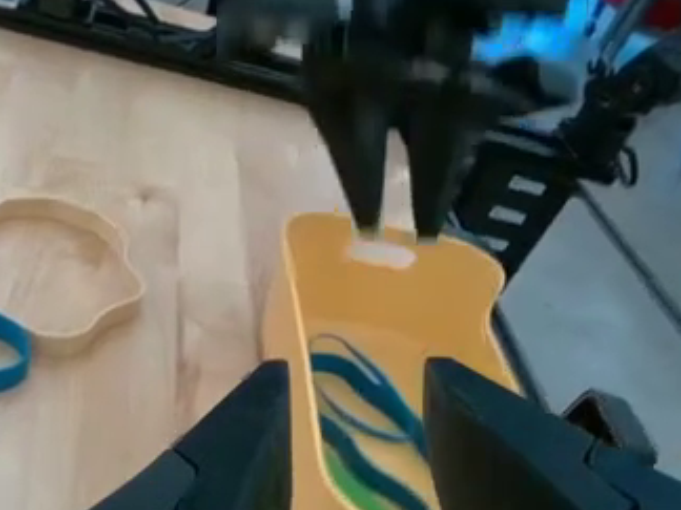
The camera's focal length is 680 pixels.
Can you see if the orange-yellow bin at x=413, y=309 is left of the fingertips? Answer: No
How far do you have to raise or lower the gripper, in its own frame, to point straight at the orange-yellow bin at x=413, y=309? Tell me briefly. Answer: Move 121 mm down.
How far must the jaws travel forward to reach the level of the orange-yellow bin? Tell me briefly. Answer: Still 299 mm.
